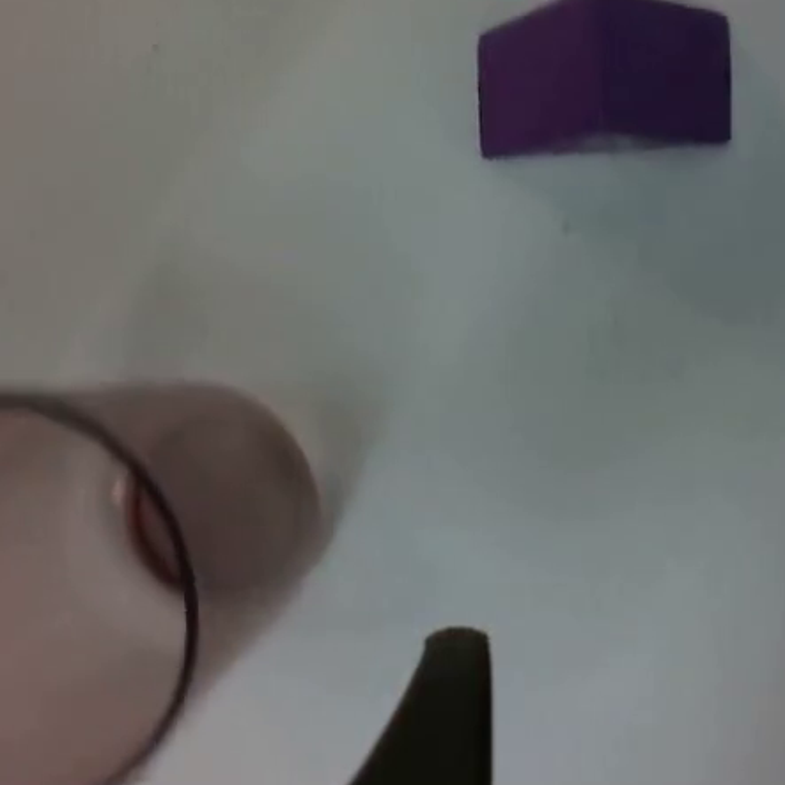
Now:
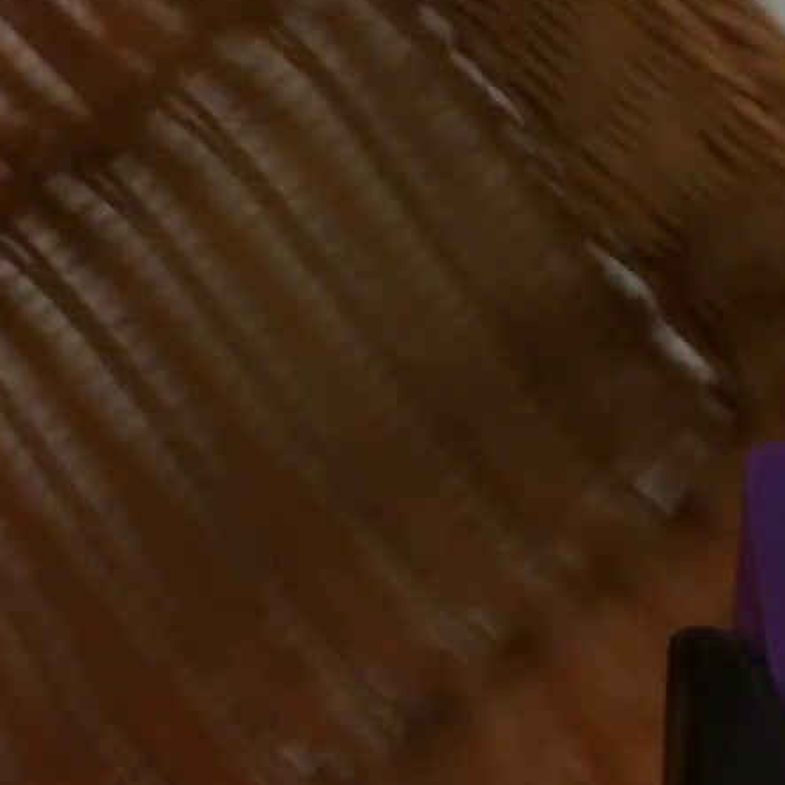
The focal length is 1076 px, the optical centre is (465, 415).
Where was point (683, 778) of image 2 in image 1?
on the gripper
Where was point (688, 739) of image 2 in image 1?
on the gripper
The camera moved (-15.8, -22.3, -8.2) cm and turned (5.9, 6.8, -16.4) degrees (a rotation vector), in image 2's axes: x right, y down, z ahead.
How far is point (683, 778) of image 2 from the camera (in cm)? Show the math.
Same point in image 1: it moves with the camera, so can't triangulate
Depth ≈ 8.5 cm
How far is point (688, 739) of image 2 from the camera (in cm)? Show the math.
Same point in image 1: it moves with the camera, so can't triangulate
Depth ≈ 9.1 cm
